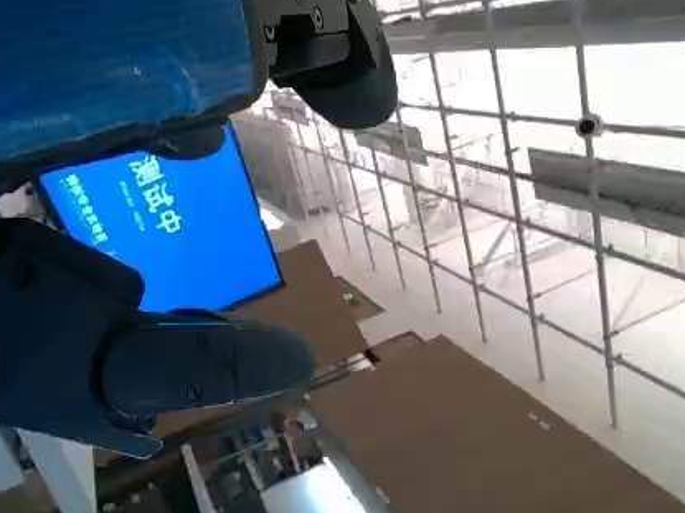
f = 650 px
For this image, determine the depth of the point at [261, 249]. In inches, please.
~50.7 in.
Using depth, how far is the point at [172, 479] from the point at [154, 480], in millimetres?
~94 mm.
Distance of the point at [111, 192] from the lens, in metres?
~1.160 m.
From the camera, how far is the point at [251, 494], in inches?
~125.5 in.
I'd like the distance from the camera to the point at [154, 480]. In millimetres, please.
~3171 mm.
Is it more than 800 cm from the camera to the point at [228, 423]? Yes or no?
No.
